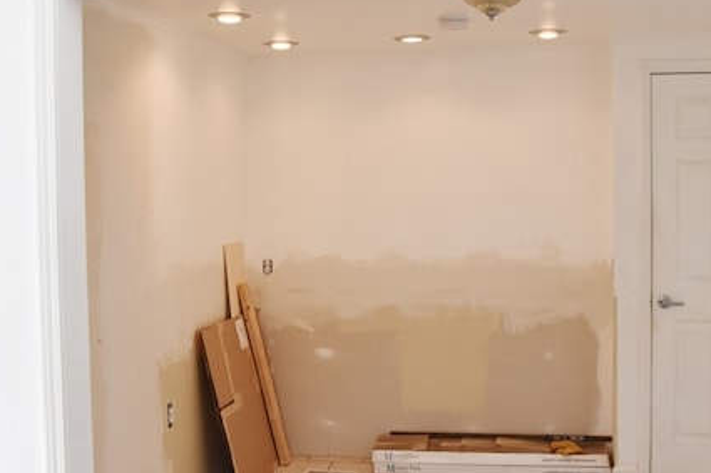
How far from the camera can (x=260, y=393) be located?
5.16 m

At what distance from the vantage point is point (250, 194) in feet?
17.6

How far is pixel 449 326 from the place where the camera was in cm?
518

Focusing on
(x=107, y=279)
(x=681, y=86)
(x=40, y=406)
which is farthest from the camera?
(x=681, y=86)

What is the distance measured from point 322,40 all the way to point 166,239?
1.33 meters

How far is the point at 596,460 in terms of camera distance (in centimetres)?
478

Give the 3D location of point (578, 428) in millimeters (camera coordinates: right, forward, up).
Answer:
(1217, 5061, -1053)

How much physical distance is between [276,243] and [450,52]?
4.75 ft

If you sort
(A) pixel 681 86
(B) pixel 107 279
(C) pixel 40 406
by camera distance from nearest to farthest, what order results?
(C) pixel 40 406 → (B) pixel 107 279 → (A) pixel 681 86

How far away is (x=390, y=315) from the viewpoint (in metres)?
5.23

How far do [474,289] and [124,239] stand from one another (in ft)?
6.69

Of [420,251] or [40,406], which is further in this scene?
[420,251]

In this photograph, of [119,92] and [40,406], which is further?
[119,92]

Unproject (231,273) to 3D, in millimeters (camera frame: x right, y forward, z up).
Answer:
(-667, 5079, -199)

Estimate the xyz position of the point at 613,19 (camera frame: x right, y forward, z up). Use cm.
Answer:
(118, 424, 100)

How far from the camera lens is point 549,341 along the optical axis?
5.06m

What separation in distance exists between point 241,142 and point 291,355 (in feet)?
4.06

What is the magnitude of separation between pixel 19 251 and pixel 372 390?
9.64 feet

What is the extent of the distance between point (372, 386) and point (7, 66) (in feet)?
10.3

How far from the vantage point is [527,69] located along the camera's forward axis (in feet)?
16.5

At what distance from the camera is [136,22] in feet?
13.1

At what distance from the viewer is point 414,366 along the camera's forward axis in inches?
206
